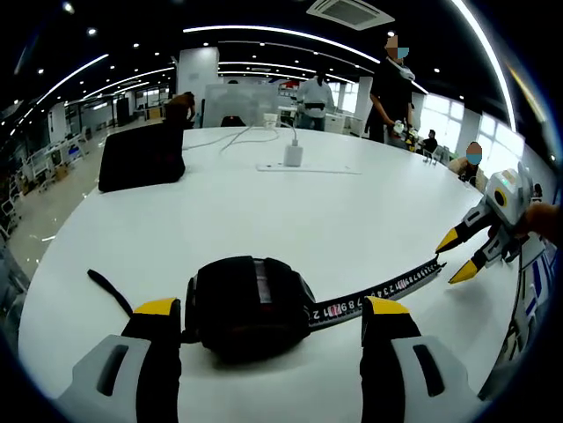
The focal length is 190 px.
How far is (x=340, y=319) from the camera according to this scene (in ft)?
0.505

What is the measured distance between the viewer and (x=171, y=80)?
368.5 centimetres

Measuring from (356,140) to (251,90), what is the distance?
699 mm

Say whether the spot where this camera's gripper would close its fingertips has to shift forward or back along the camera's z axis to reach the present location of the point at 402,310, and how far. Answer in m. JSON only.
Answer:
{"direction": "back", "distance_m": 0.040}

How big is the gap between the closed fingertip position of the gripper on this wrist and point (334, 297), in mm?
95

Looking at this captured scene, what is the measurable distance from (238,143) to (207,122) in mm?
516

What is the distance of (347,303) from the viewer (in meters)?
0.165

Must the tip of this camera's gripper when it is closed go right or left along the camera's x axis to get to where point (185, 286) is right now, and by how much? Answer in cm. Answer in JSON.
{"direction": "left", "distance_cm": 10.3}

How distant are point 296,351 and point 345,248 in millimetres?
157

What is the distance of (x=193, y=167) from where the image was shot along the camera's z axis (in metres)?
0.421

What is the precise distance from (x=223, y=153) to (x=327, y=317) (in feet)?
1.644

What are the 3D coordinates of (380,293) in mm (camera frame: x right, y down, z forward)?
(117, 89, 175)

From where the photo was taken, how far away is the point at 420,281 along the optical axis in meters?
0.186

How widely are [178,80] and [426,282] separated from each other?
609.2 cm

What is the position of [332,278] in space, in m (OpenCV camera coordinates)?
(0.065, 0.074, 0.205)

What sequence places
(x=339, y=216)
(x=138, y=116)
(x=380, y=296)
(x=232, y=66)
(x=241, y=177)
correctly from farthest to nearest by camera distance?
(x=232, y=66)
(x=138, y=116)
(x=241, y=177)
(x=339, y=216)
(x=380, y=296)

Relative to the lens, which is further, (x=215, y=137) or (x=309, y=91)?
(x=309, y=91)

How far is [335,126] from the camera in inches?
135.03

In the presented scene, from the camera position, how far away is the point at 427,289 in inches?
7.27

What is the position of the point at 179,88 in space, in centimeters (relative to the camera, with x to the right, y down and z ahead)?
(-275.0, -354.8, 379.8)

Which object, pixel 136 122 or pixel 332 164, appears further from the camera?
pixel 136 122

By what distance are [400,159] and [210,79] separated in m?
5.471

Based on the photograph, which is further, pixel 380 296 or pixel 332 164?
pixel 332 164

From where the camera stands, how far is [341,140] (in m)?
0.895

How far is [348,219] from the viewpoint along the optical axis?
302mm

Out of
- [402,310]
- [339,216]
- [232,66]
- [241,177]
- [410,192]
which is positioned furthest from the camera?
[232,66]

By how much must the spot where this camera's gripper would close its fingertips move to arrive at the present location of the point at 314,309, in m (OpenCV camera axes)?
(0.032, 0.031, 0.043)
